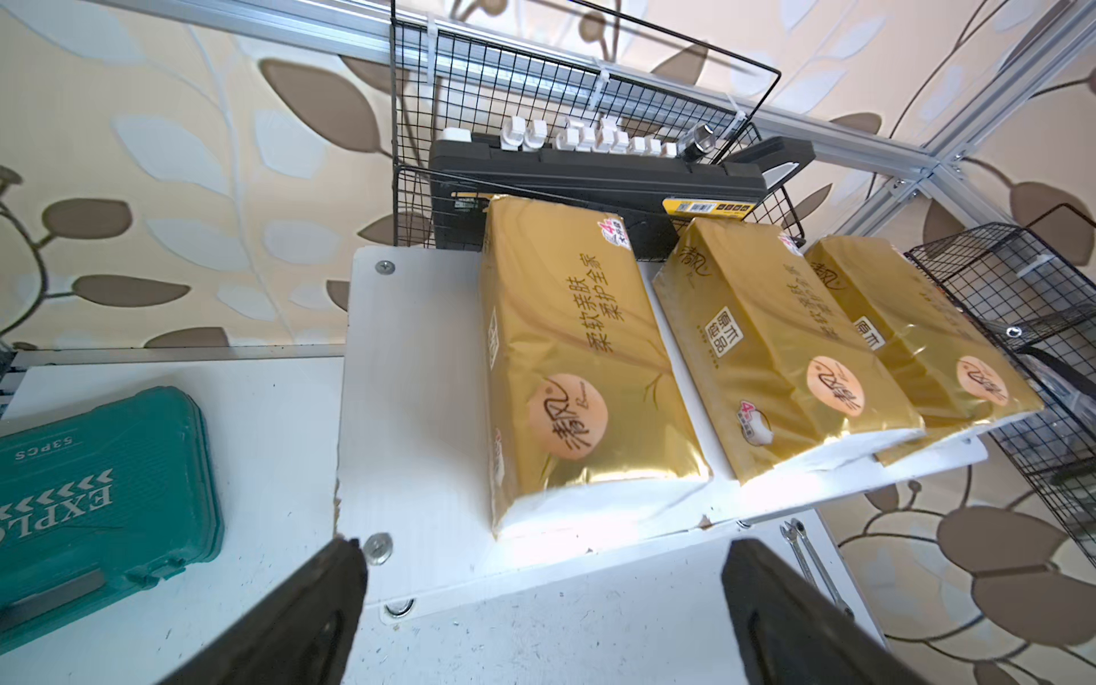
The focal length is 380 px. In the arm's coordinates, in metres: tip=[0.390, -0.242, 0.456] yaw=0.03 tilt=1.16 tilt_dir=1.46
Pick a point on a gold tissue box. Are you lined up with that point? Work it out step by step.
Gold tissue box: at (569, 355)
Where the gripper would land, going straight down: (426, 643)
Offset right in the picture ≈ 0.016 m
Offset up in the picture ≈ 0.077 m
Picture right, in the arm's axes = (cos(yaw), sin(yaw)) = (cos(0.03), sin(0.03)) = (1.000, 0.030)
Picture up, in the arm's axes = (-sin(yaw), cos(yaw)) = (-0.030, 1.000)
Move = offset right × picture right + offset up × picture up = 0.016 × (1.000, 0.030) + 0.077 × (-0.030, 1.000) = (0.014, 0.077) m
New position = tip + move = (0.390, -0.242) + (0.014, 0.077) = (0.404, -0.165) m
Distance to move = √(0.014² + 0.077²) = 0.078 m
Lined up (within 0.02 m)? 0.078 ≥ 0.02, so no
